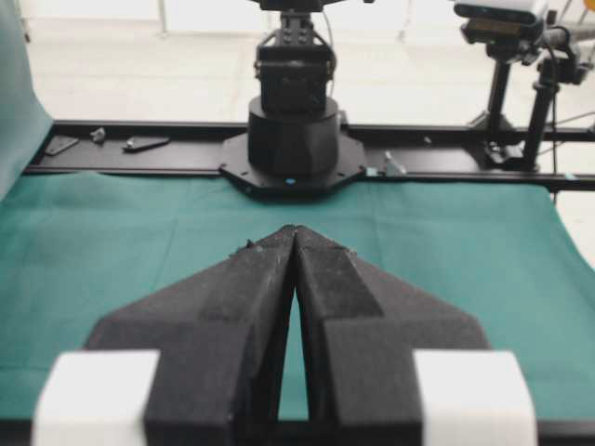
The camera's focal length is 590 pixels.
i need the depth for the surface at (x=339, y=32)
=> 344.9 centimetres
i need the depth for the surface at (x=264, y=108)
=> 65.8 centimetres
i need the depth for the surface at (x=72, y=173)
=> 69.6 centimetres
